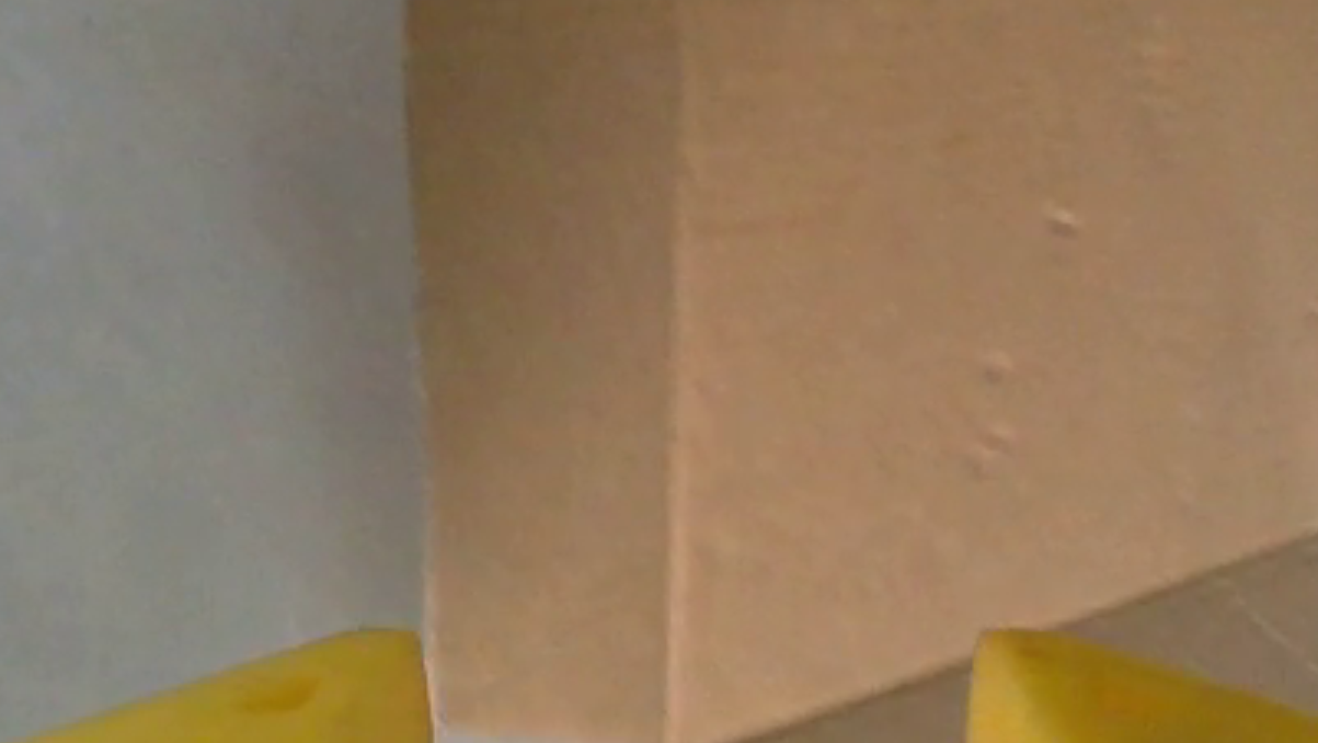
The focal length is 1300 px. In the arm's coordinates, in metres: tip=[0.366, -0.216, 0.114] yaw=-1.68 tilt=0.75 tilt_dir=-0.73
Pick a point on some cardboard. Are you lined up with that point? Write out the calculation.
Cardboard: pixel (990, 195)
Where the gripper would land if lowered straight down: (373, 561)
Gap right in the picture ~ 0.094 m
Gap up in the picture ~ 0.053 m
Picture right, in the arm's axes = (cos(yaw), sin(yaw)) = (cos(-1.68), sin(-1.68)) = (-0.109, -0.994)
Picture up, in the arm's axes = (-sin(yaw), cos(yaw)) = (0.994, -0.109)
Move = gap right * picture right + gap up * picture up = 0.094 * (-0.109, -0.994) + 0.053 * (0.994, -0.109) = (0.042, -0.099) m
Goal = tip + move = (0.366, -0.216) + (0.042, -0.099) = (0.408, -0.315) m
Length of the move = sqrt(0.042**2 + (-0.099)**2) = 0.108 m
Lined up (within 0.02 m)? 0.108 >= 0.02, so no
